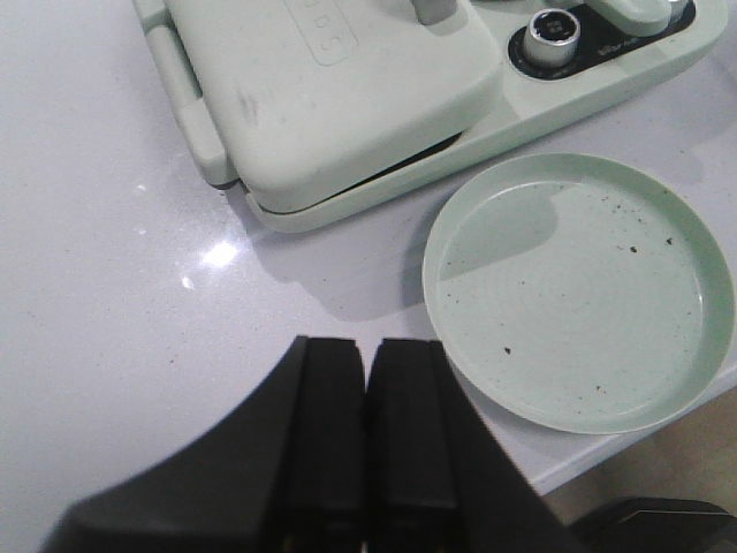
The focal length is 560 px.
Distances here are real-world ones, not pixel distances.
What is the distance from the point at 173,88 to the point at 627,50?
0.968 ft

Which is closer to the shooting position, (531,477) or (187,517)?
(187,517)

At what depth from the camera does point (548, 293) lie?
36.3cm

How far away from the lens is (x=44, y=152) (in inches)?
17.32

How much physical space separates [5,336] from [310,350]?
13.91 inches

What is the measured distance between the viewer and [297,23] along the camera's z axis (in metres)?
0.336

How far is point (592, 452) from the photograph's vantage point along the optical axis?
32.6 centimetres

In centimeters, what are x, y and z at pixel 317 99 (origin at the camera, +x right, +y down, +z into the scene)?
(-2.9, -8.5, 31.7)

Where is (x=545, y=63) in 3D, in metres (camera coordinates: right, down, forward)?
(0.113, -0.120, 0.365)

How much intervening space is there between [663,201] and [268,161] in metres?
0.259

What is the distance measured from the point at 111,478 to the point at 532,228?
0.304 metres

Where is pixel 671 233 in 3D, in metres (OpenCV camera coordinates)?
(0.199, -0.012, 0.374)

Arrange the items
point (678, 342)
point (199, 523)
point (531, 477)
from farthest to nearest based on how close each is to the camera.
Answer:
point (678, 342) → point (531, 477) → point (199, 523)

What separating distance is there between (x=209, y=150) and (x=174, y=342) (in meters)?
0.128

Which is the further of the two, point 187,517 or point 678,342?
point 678,342

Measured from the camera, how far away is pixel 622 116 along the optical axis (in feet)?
1.383

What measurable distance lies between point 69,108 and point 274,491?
475 millimetres

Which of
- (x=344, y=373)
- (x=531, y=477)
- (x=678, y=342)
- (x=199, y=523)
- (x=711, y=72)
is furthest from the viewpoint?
(x=711, y=72)

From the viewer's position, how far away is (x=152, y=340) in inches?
14.49

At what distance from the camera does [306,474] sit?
0.250ft

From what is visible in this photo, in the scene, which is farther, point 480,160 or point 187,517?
point 480,160

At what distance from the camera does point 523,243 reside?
1.242ft

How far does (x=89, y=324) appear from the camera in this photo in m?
0.375
